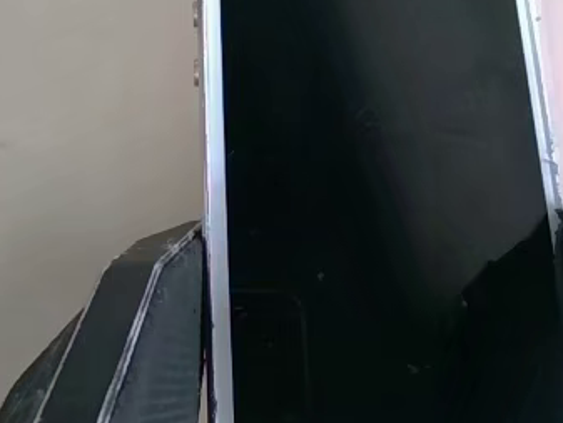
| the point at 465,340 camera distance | 0.094 metres |
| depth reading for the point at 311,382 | 0.091 metres |
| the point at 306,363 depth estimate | 0.092 metres |
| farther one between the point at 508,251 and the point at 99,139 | The point at 99,139 |
